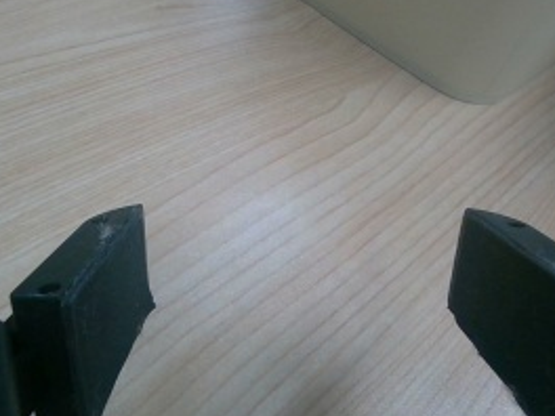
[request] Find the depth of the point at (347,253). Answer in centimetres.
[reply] 15.3 cm
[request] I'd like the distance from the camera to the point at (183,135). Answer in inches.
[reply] 6.8 in
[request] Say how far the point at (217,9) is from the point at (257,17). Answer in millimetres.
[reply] 20 mm
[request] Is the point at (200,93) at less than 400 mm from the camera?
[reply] yes
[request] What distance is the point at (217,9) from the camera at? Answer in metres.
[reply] 0.230 m
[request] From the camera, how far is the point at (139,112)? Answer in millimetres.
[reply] 176 mm
